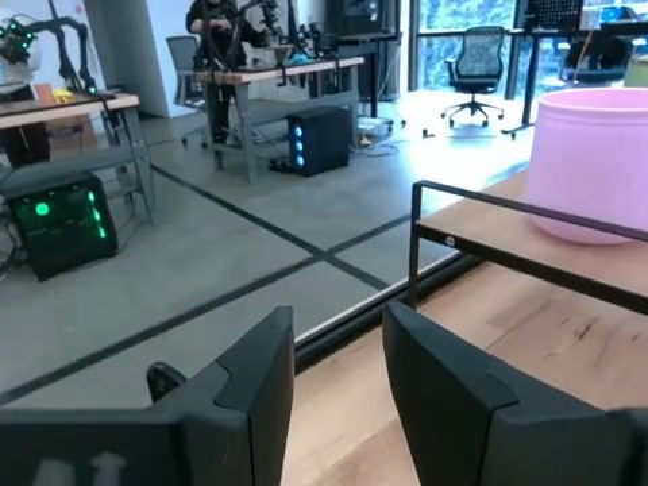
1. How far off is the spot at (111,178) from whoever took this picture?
About 3.218 m.
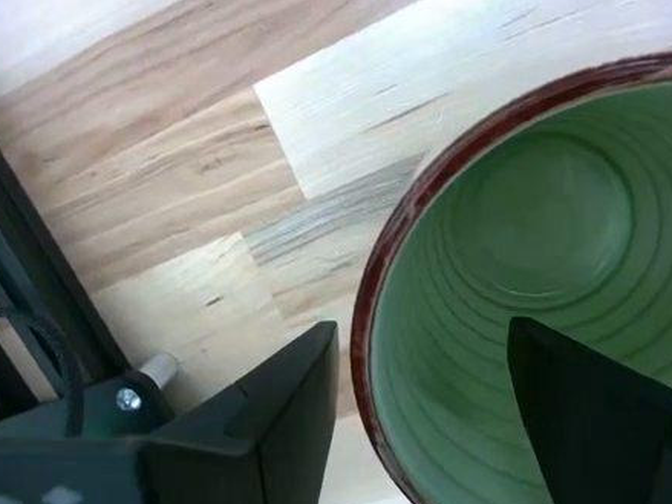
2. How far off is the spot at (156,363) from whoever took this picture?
About 0.207 m.
